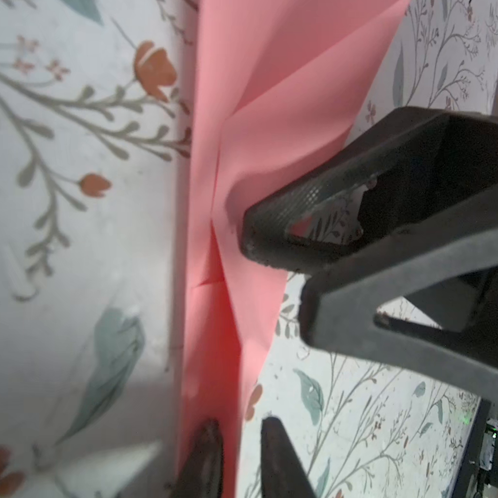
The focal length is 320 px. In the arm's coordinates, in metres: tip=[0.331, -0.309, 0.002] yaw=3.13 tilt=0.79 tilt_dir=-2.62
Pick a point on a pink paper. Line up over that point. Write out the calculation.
Pink paper: at (282, 1)
Spot straight below the gripper: (225, 427)
Gap right in the picture ≈ 0.025 m
Gap up in the picture ≈ 0.123 m
Picture right, in the arm's axes = (cos(yaw), sin(yaw)) = (cos(3.13), sin(3.13)) = (-1.000, 0.012)
Picture up, in the arm's axes = (-sin(yaw), cos(yaw)) = (-0.012, -1.000)
Move = gap right × picture right + gap up × picture up = 0.025 × (-1.000, 0.012) + 0.123 × (-0.012, -1.000) = (-0.026, -0.123) m
Goal = tip + move = (0.331, -0.309) + (-0.026, -0.123) = (0.305, -0.432) m
Length of the move = √((-0.026)² + (-0.123)²) = 0.126 m
Lined up already (within 0.02 m)? 0.126 ≥ 0.02, so no
